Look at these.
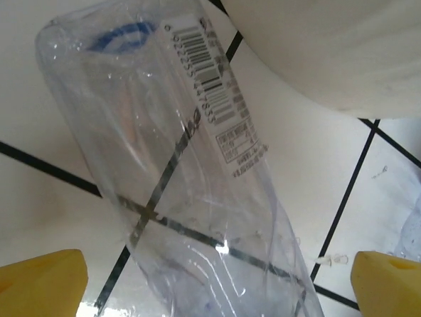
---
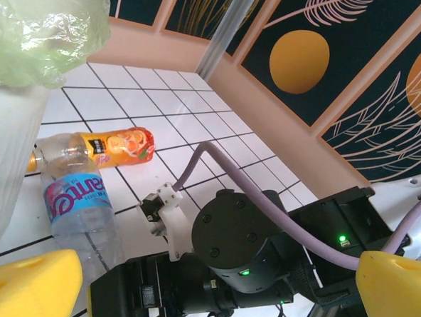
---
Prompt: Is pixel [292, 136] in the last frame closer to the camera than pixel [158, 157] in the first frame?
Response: No

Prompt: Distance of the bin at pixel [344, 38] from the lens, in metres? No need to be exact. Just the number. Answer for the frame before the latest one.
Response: 0.10

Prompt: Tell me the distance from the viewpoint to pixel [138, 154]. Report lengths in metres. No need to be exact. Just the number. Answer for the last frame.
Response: 0.46

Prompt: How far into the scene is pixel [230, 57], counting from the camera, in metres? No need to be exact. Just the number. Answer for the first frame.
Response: 0.13

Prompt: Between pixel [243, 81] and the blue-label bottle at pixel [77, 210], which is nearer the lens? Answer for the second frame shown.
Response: blue-label bottle at pixel [77, 210]

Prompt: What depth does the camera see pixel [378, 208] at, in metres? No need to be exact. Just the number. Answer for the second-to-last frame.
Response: 0.17

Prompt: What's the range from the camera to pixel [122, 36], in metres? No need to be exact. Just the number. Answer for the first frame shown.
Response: 0.12

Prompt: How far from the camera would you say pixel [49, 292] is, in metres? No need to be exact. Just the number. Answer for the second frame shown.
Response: 0.08

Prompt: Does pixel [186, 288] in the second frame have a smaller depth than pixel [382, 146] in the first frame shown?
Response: No

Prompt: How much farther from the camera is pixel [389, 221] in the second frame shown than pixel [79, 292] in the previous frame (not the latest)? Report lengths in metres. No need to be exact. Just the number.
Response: 0.13

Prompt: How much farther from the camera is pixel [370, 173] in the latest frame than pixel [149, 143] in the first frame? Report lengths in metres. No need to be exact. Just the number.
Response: 0.62

